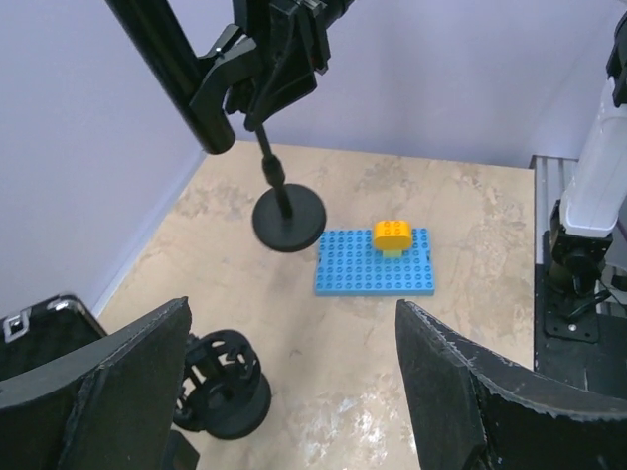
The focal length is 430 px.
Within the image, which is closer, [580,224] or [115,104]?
[580,224]

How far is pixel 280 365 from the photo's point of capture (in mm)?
646

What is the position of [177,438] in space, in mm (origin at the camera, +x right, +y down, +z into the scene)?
(-120, 180, 373)

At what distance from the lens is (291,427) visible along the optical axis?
584 millimetres

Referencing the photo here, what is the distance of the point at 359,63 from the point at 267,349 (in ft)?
1.810

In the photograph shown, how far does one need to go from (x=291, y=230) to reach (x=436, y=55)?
1.405 ft

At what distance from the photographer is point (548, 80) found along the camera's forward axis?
0.729 meters

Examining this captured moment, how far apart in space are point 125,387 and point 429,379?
0.238ft

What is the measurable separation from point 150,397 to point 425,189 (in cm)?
78.8

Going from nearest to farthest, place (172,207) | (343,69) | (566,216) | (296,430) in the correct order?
(566,216) < (296,430) < (343,69) < (172,207)

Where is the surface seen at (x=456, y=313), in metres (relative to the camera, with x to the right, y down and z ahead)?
(0.222, 0.122, 0.660)

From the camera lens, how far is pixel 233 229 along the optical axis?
2.764 feet

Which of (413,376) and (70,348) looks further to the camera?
(70,348)

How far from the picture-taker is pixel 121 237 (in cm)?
82.7

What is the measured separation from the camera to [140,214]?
866 millimetres

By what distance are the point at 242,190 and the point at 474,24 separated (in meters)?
0.530

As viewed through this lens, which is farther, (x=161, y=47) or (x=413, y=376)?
(x=161, y=47)

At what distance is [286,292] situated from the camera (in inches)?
28.71

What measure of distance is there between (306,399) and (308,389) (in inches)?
0.63

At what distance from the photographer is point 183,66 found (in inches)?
12.80

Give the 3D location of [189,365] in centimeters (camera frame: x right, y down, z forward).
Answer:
(-13.0, 13.7, 44.6)

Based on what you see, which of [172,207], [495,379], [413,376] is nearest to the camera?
[495,379]

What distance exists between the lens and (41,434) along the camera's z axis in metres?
0.067
